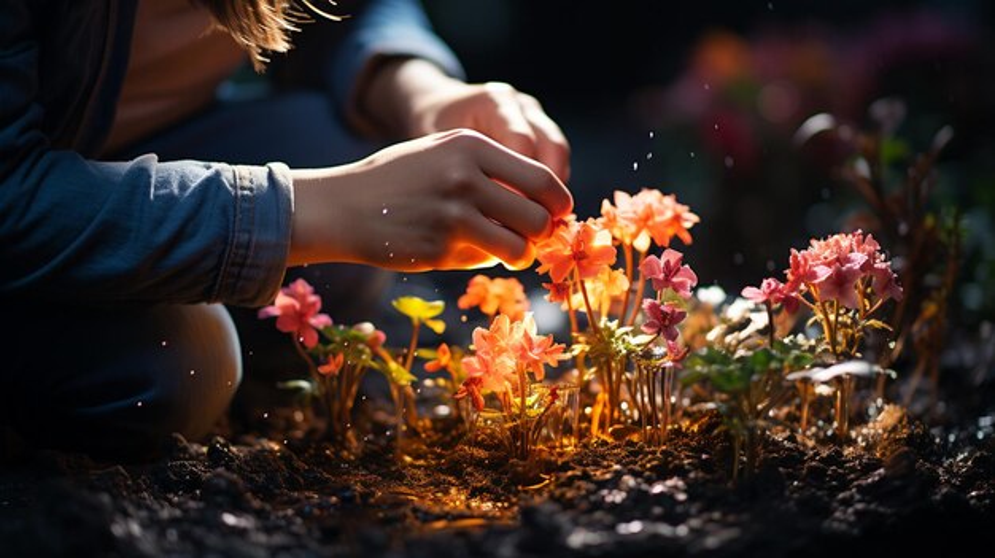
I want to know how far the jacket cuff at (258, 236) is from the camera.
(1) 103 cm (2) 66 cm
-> 1
